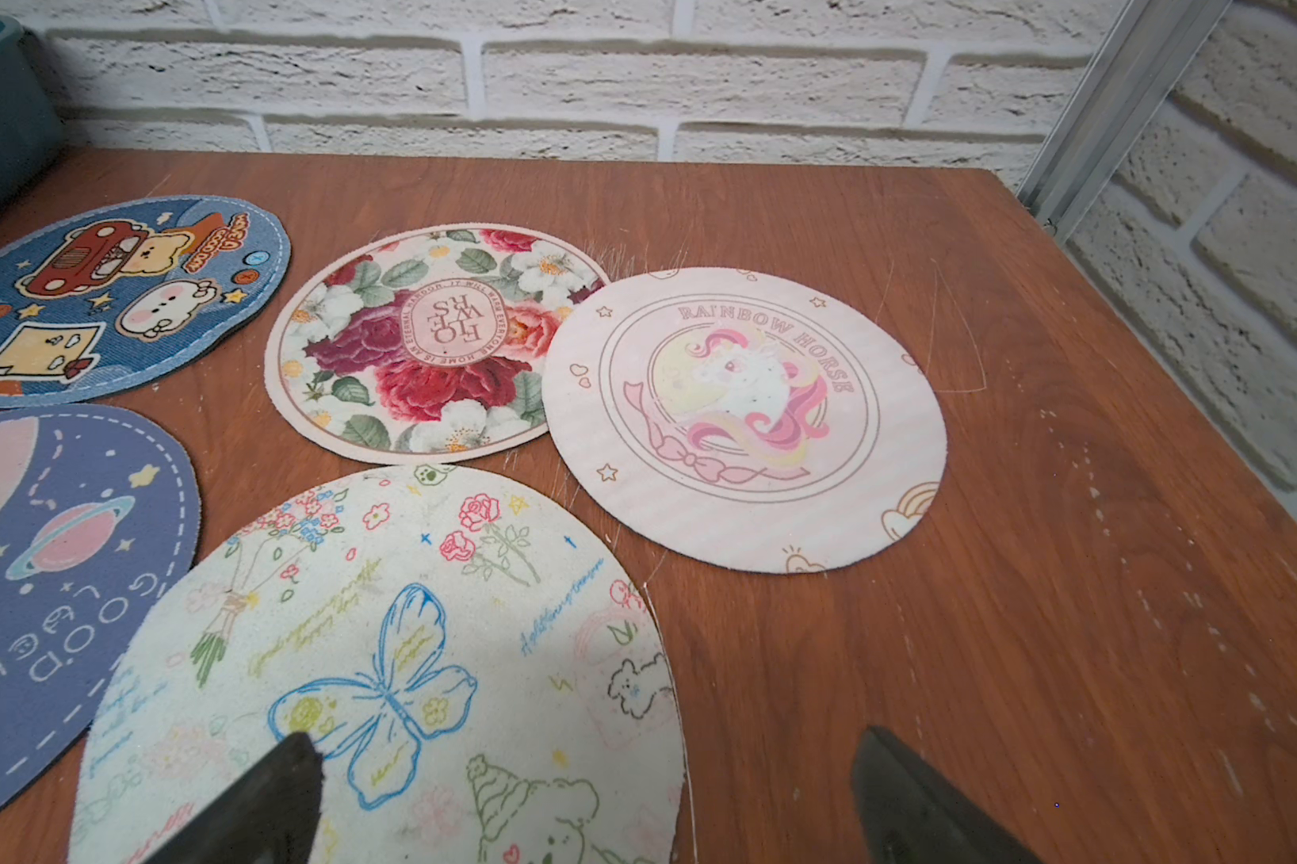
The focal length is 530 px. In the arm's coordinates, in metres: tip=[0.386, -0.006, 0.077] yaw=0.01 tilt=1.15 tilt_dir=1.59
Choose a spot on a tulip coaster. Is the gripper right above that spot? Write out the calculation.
Tulip coaster: pixel (406, 348)
Where the gripper would land: (599, 820)
Offset right in the image ≈ -0.094 m
Offset up in the image ≈ 0.181 m
Image right, in the arm's axes = (cos(yaw), sin(yaw)) = (cos(0.01), sin(0.01)) = (1.000, 0.010)
Image up, in the arm's axes = (-sin(yaw), cos(yaw)) = (-0.010, 1.000)
Move = offset right × image right + offset up × image up = -0.094 × (1.000, 0.010) + 0.181 × (-0.010, 1.000) = (-0.096, 0.180) m
Target = tip + move = (0.386, -0.006) + (-0.096, 0.180) = (0.290, 0.174) m
Length of the move = √((-0.096)² + 0.180²) = 0.204 m
Lined up (within 0.02 m)? 0.204 ≥ 0.02, so no
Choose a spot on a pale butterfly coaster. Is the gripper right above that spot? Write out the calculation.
Pale butterfly coaster: pixel (417, 618)
Where the gripper would land: (599, 820)
Offset right in the image ≈ -0.061 m
Offset up in the image ≈ 0.054 m
Image right, in the arm's axes = (cos(yaw), sin(yaw)) = (cos(0.01), sin(0.01)) = (1.000, 0.010)
Image up, in the arm's axes = (-sin(yaw), cos(yaw)) = (-0.010, 1.000)
Move = offset right × image right + offset up × image up = -0.061 × (1.000, 0.010) + 0.054 × (-0.010, 1.000) = (-0.062, 0.053) m
Target = tip + move = (0.386, -0.006) + (-0.062, 0.053) = (0.324, 0.047) m
Length of the move = √((-0.062)² + 0.053²) = 0.082 m
Lined up (within 0.02 m)? 0.082 ≥ 0.02, so no
